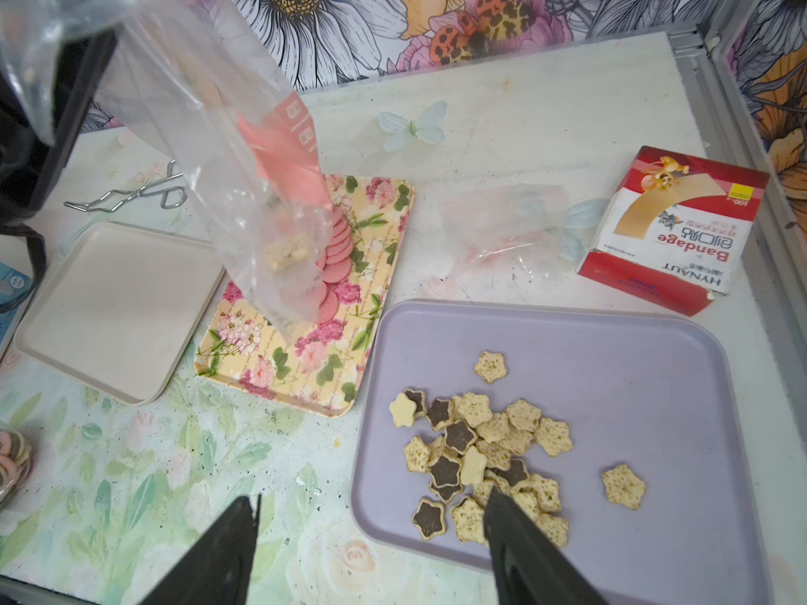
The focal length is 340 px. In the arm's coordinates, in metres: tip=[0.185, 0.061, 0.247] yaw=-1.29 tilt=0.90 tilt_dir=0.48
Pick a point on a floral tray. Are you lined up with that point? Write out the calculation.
Floral tray: pixel (308, 372)
Spot straight below the gripper: (434, 488)
Error right in the image ≈ -0.133 m
Error up in the image ≈ 0.106 m
Image right, in the arm's axes = (cos(yaw), sin(yaw)) = (cos(-1.29), sin(-1.29)) = (0.277, -0.961)
Image up, in the arm's axes = (-sin(yaw), cos(yaw)) = (0.961, 0.277)
Move = error right × image right + error up × image up = -0.133 × (0.277, -0.961) + 0.106 × (0.961, 0.277) = (0.065, 0.157) m
Goal = tip + move = (0.185, 0.061) + (0.065, 0.157) = (0.250, 0.218) m
Length of the move = √(0.065² + 0.157²) = 0.170 m
Lined up (within 0.02 m)? 0.170 ≥ 0.02, so no
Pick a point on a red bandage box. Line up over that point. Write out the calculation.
Red bandage box: pixel (681, 213)
Spot straight below the gripper: (434, 488)
Error right in the image ≈ 0.244 m
Error up in the image ≈ 0.222 m
Image right, in the arm's axes = (cos(yaw), sin(yaw)) = (cos(-1.29), sin(-1.29)) = (0.277, -0.961)
Image up, in the arm's axes = (-sin(yaw), cos(yaw)) = (0.961, 0.277)
Move = error right × image right + error up × image up = 0.244 × (0.277, -0.961) + 0.222 × (0.961, 0.277) = (0.281, -0.173) m
Goal = tip + move = (0.185, 0.061) + (0.281, -0.173) = (0.466, -0.112) m
Length of the move = √(0.281² + (-0.173)²) = 0.330 m
Lined up already (within 0.02 m)? 0.330 ≥ 0.02, so no
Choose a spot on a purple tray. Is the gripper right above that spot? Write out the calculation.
Purple tray: pixel (631, 376)
Spot straight below the gripper: (434, 488)
Error right in the image ≈ 0.182 m
Error up in the image ≈ 0.088 m
Image right, in the arm's axes = (cos(yaw), sin(yaw)) = (cos(-1.29), sin(-1.29)) = (0.277, -0.961)
Image up, in the arm's axes = (-sin(yaw), cos(yaw)) = (0.961, 0.277)
Move = error right × image right + error up × image up = 0.182 × (0.277, -0.961) + 0.088 × (0.961, 0.277) = (0.135, -0.151) m
Goal = tip + move = (0.185, 0.061) + (0.135, -0.151) = (0.320, -0.090) m
Length of the move = √(0.135² + (-0.151)²) = 0.203 m
Lined up (within 0.02 m)? 0.203 ≥ 0.02, so no
